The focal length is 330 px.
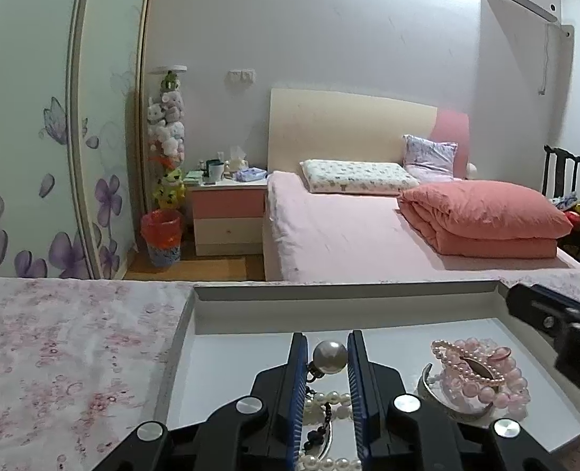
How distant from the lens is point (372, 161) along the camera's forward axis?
2.172 meters

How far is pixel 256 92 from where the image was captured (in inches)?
78.86

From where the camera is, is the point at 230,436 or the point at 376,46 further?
the point at 376,46

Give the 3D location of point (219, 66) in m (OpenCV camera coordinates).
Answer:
(-0.488, -1.108, 1.912)

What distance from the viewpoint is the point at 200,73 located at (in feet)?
6.276

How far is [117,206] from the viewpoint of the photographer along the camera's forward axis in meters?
1.730

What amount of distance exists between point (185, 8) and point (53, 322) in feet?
7.265

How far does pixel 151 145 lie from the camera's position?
74.17 inches

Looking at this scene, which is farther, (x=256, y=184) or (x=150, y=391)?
(x=256, y=184)

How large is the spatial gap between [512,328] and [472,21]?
2.695 metres

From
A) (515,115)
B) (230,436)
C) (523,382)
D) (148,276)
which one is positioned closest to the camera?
(230,436)

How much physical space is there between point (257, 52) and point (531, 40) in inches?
94.18

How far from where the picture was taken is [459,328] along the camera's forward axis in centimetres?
28.4

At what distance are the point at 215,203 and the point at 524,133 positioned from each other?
261.5 centimetres

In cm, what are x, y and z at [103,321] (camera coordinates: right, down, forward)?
(-18.8, 8.0, 28.0)

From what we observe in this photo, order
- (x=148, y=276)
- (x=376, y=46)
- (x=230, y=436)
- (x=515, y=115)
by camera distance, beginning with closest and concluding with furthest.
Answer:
(x=230, y=436) < (x=148, y=276) < (x=376, y=46) < (x=515, y=115)

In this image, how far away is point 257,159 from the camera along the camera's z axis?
85.40 inches

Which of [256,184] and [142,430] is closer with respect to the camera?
[142,430]

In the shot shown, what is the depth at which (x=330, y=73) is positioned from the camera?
2.002m

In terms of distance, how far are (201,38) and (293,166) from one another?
1.101 metres

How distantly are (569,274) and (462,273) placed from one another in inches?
25.86

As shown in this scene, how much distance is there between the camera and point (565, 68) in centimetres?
195.1

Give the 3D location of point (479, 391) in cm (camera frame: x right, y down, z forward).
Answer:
(13.7, 11.3, 19.0)
